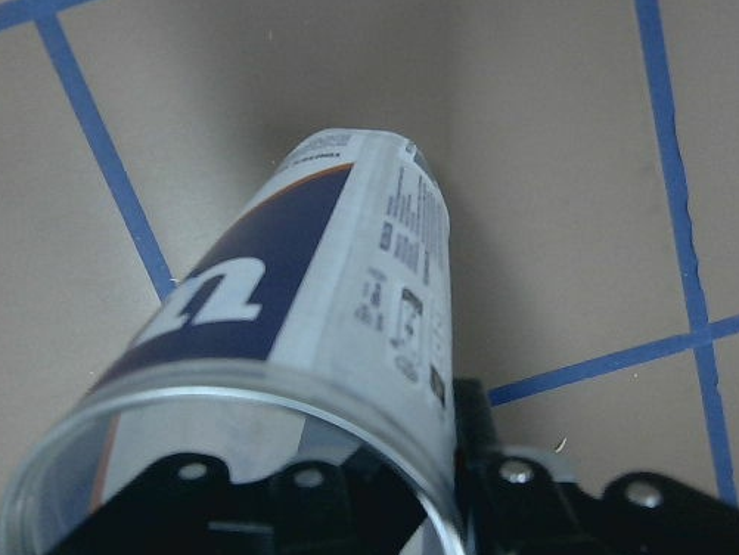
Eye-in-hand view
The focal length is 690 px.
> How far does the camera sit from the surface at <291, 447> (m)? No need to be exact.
0.18 m
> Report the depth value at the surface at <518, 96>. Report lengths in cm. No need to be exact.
30 cm
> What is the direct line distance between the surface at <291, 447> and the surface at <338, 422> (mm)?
65 mm
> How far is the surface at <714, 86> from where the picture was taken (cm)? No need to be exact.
30 cm
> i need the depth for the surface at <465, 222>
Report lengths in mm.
318 mm
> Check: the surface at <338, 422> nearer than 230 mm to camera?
yes
